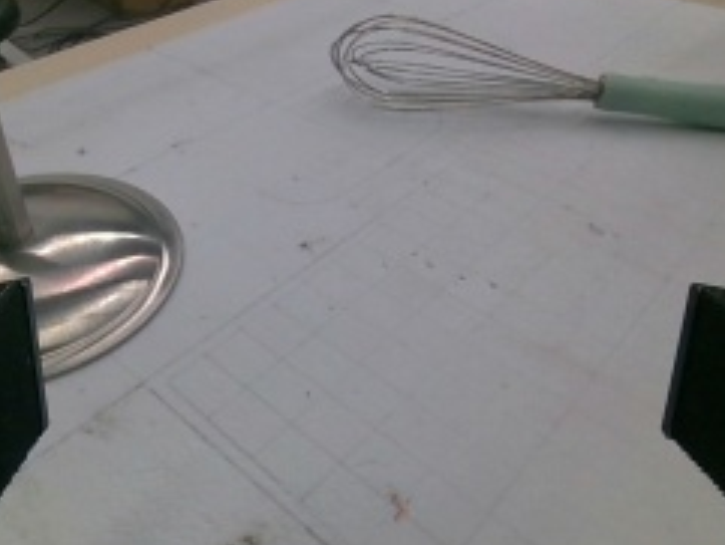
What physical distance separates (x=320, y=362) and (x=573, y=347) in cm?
10.4

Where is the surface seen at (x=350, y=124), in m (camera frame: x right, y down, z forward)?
(-0.009, -0.091, 0.405)

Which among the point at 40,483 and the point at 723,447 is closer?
the point at 723,447

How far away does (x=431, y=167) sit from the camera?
1.231 feet

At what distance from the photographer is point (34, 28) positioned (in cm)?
202.6

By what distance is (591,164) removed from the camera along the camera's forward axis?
15.28 inches

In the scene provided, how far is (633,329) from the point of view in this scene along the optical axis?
0.29 metres

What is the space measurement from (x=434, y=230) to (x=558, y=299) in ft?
0.22

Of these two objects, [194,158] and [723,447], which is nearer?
[723,447]

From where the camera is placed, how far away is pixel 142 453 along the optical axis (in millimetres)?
221

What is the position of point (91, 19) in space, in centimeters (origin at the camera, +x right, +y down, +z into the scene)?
(-91.4, -85.4, 210.7)

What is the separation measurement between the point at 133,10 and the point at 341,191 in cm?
211.9

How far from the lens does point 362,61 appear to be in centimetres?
47.5

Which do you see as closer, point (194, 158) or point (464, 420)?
point (464, 420)

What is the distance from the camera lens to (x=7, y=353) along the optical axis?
0.260 ft

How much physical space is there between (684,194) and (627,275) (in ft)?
0.28

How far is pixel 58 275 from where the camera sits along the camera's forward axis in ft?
0.89
